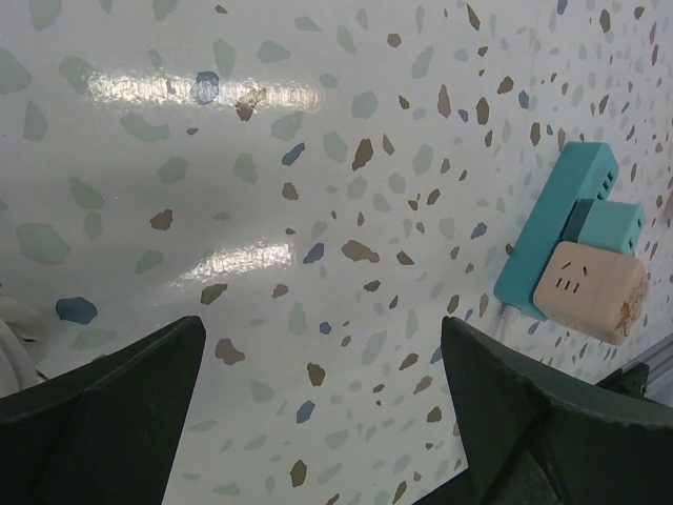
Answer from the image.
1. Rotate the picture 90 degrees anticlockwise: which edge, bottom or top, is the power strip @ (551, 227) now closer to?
Top.
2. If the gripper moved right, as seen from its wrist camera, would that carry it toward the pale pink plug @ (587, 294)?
Yes.
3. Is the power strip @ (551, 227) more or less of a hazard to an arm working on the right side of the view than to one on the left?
More.
